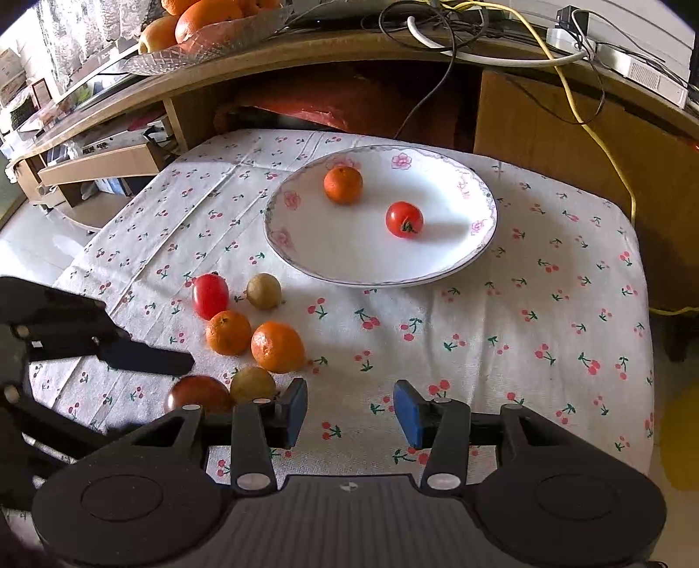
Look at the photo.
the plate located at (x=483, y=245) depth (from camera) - 20 cm
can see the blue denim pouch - N
